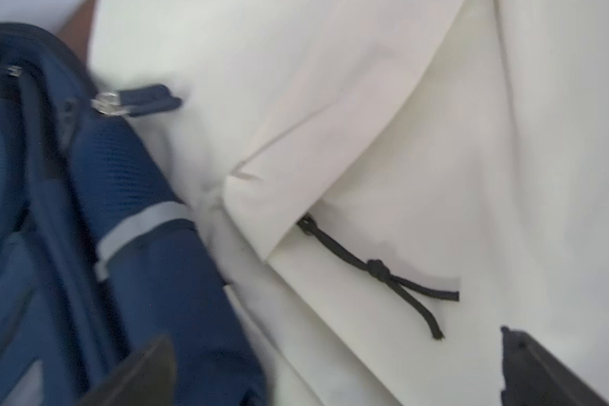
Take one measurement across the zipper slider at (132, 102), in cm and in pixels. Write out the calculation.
Physical size ≈ 5.1 cm
Edge pixels: (93, 108), (175, 96)
Apparent size = √((175 − 93)² + (108 − 96)²) = 83 px
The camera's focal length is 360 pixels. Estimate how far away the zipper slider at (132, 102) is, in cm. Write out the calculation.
Depth = focal length × physical size / apparent size = 360 × 5.1 / 83 = 22.1 cm
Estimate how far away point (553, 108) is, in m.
0.16
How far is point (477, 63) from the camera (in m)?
0.18
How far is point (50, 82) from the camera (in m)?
0.24
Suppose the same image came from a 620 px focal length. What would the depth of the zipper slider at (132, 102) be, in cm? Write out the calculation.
Depth = focal length × physical size / apparent size = 620 × 5.1 / 83 = 38.1 cm
